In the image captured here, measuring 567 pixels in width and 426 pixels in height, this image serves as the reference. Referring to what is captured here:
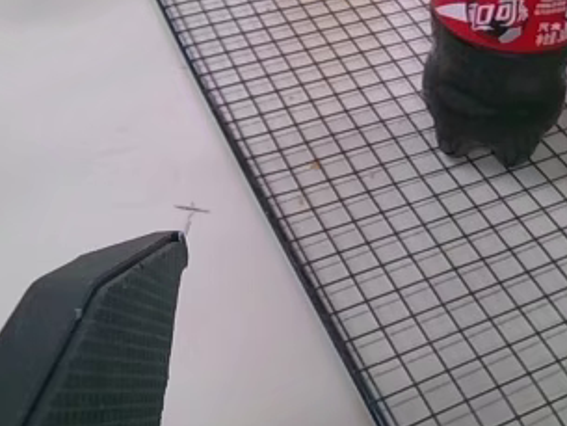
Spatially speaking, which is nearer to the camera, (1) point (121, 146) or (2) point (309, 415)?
(2) point (309, 415)

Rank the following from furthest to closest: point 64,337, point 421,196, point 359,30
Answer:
1. point 359,30
2. point 421,196
3. point 64,337

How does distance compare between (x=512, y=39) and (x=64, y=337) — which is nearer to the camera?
(x=64, y=337)

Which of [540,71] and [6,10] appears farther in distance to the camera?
[6,10]

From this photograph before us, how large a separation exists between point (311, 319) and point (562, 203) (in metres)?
0.120

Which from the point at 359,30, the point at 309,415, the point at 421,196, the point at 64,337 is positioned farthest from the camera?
the point at 359,30

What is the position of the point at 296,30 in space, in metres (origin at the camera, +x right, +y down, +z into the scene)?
(0.008, -0.096, 0.388)

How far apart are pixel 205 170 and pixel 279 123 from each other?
0.141 ft

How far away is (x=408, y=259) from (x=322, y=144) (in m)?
0.074

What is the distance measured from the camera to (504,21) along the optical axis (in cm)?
25.7

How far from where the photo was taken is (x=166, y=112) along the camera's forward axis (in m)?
0.347

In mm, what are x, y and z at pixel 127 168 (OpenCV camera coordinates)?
(-66, -19, 324)

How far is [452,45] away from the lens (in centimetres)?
27.4

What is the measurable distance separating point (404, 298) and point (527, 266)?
52 mm

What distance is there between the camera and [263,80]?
0.361 meters

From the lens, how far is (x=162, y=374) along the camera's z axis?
0.094 metres

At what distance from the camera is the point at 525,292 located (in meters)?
0.273

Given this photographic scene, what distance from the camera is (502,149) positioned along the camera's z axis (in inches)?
12.08

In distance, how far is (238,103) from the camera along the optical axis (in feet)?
1.151

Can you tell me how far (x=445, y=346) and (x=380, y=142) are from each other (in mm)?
108

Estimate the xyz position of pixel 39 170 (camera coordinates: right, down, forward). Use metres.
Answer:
(-0.102, -0.018, 0.325)

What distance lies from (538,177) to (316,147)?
0.099m

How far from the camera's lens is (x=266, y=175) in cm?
31.8
